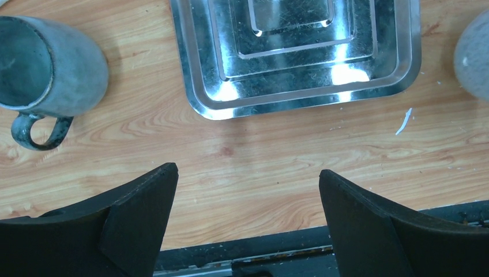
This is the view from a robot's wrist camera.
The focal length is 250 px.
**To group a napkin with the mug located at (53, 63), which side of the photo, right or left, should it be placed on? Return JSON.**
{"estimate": "left"}

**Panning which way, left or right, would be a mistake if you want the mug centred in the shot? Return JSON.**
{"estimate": "right"}

